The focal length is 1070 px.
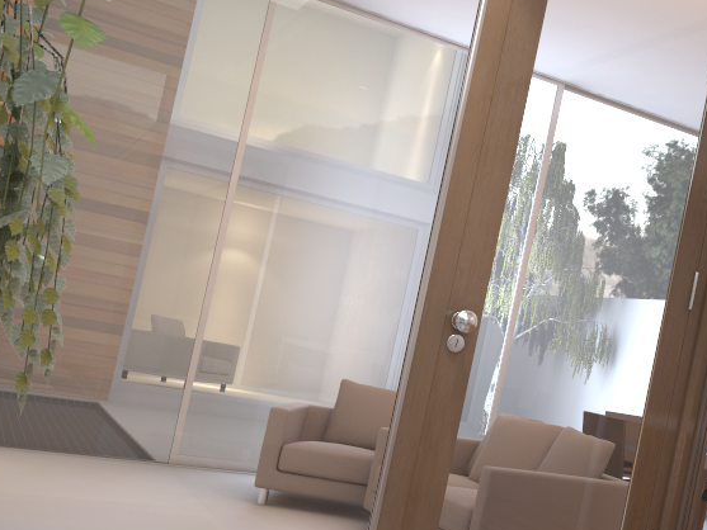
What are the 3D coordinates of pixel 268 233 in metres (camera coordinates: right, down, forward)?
(-0.24, -0.09, 3.45)

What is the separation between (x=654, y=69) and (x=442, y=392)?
139cm

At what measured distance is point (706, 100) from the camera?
3.90m

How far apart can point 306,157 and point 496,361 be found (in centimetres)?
90

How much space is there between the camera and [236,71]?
343 centimetres

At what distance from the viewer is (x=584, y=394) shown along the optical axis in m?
3.75

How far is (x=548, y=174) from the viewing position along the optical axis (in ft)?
12.2

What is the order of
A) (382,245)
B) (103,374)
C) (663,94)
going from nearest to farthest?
(103,374) < (382,245) < (663,94)

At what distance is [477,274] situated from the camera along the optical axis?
3.62 metres

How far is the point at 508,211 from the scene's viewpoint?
367 centimetres

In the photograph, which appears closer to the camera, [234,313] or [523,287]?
[234,313]

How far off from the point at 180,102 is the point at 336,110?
1.42 ft

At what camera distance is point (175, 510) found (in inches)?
133

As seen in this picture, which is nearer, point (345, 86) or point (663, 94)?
point (345, 86)

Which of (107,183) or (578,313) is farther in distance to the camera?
(578,313)

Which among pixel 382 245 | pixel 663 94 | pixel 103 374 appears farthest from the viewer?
pixel 663 94

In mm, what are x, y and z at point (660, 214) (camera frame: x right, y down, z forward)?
(1082, -200, 3837)

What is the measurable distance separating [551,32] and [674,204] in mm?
764

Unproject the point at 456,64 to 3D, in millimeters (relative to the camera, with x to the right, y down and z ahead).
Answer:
(317, -654, 3616)

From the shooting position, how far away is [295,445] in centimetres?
346

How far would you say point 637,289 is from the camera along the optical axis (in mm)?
3810

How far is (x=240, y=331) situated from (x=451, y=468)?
0.81 metres

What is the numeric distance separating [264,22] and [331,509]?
1.48m
